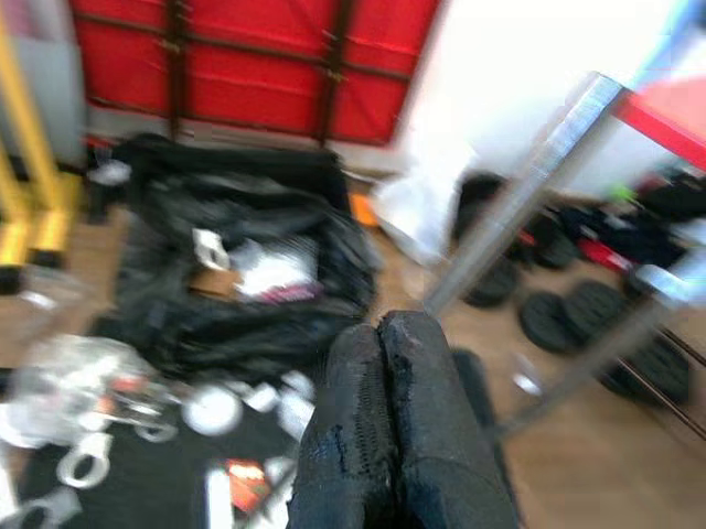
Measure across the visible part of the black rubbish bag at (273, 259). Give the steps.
Actual size ≈ 44.8 cm
Edge pixels: (122, 255), (369, 262)
Size in pixels = √((369 - 122)² + (262 - 255)²) = 247 px
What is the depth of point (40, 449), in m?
0.701
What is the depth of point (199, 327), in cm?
76.7
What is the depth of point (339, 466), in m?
0.062
